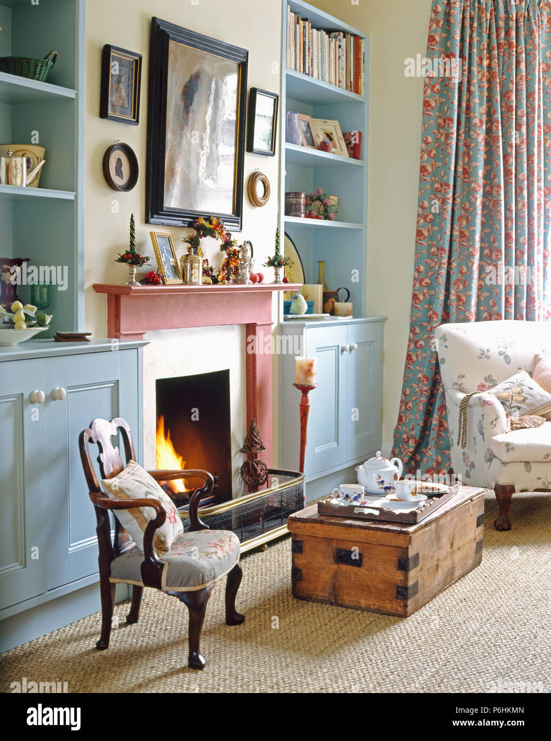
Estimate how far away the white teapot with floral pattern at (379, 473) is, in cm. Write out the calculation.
Opposite edges: (356, 470), (402, 470)
Physical size ≈ 17.6 cm
Size in pixels = 402 − 356 = 46 px
Focal length ≈ 780 px
Distance = focal length × physical size ÷ size in pixels = 780 × 17.6 ÷ 46 = 298.4 cm
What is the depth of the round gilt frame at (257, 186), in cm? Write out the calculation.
Opposite edges: (258, 171), (258, 207)
Physical size ≈ 17.8 cm
Size in pixels = 207 − 171 = 36 px
Distance = focal length × physical size ÷ size in pixels = 780 × 17.8 ÷ 36 = 385.7 cm
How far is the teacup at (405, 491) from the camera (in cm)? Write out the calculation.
Opposite edges: (394, 490), (416, 490)
Physical size ≈ 8.0 cm
Size in pixels = 416 − 394 = 22 px
Distance = focal length × physical size ÷ size in pixels = 780 × 8.0 ÷ 22 = 283.6 cm
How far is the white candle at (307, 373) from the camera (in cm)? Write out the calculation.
Opposite edges: (305, 357), (305, 385)
Physical size ≈ 14.3 cm
Size in pixels = 385 − 357 = 28 px
Distance = focal length × physical size ÷ size in pixels = 780 × 14.3 ÷ 28 = 398.4 cm
